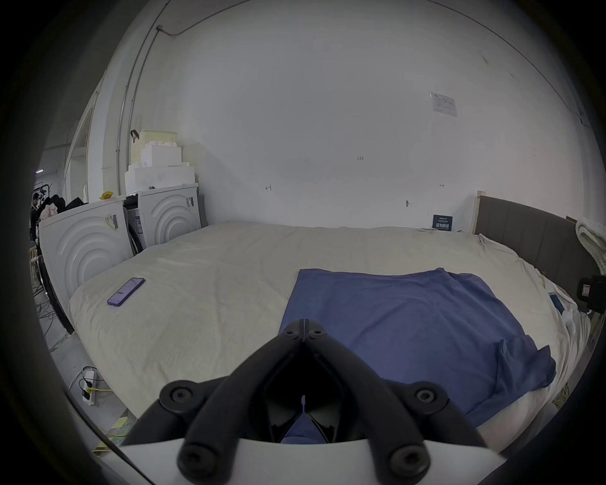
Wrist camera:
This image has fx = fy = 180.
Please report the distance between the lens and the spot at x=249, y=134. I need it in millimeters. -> 1140 millimeters
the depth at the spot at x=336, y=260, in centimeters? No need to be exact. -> 64 centimeters
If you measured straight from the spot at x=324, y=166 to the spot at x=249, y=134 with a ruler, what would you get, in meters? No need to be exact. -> 0.63 meters
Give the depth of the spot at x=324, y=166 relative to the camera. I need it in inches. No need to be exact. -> 44 inches
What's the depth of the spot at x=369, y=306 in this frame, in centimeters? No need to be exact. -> 39 centimeters
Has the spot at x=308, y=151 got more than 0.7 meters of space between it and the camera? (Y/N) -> Y
